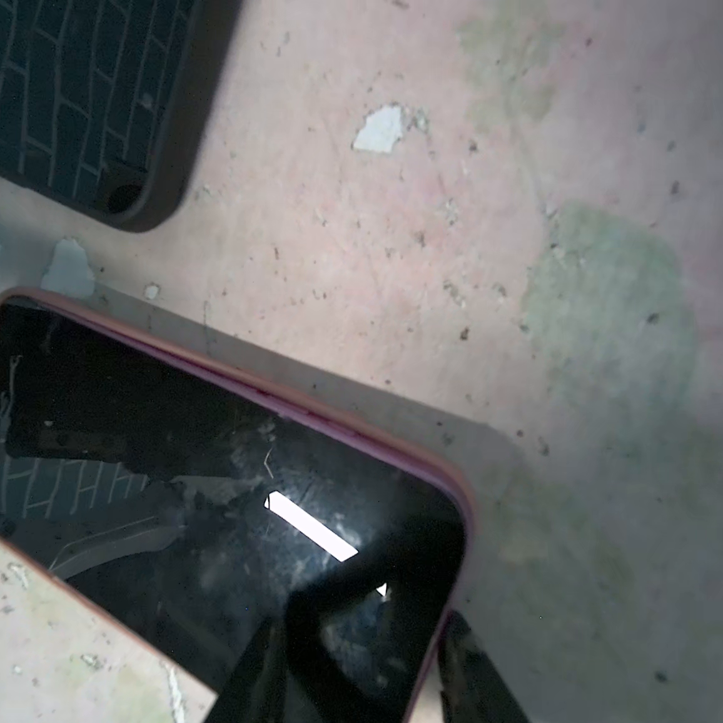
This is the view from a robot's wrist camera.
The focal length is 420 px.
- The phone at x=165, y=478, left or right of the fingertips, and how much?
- 5 cm left
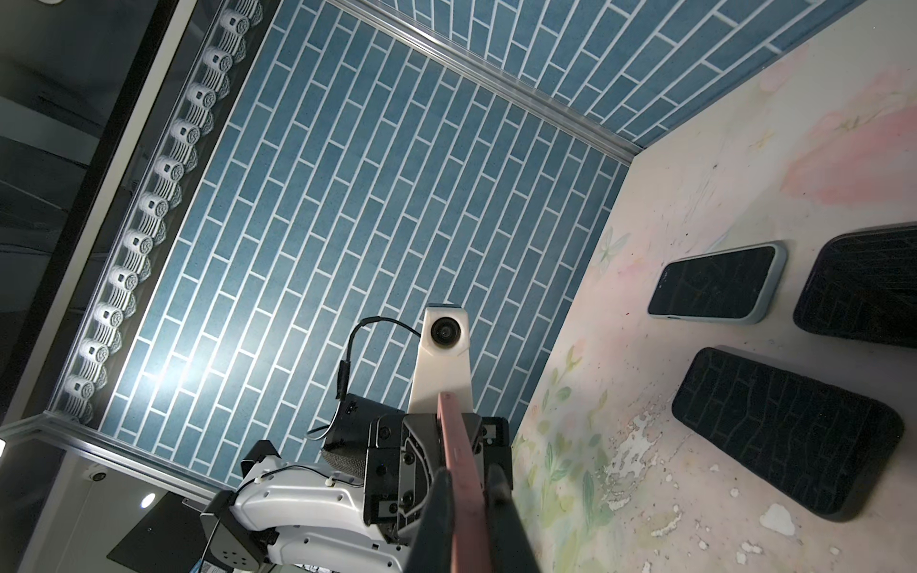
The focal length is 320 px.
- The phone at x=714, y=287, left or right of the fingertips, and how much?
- 26 cm right
